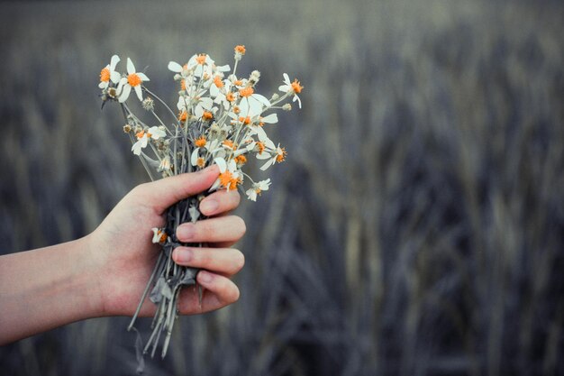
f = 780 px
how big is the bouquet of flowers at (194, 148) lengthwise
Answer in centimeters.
21.9
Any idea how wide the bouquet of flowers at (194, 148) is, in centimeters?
12.8
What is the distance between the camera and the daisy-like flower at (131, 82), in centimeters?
51.9
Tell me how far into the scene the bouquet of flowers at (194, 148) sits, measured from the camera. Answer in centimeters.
55.8
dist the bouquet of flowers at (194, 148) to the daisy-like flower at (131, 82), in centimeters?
6.8
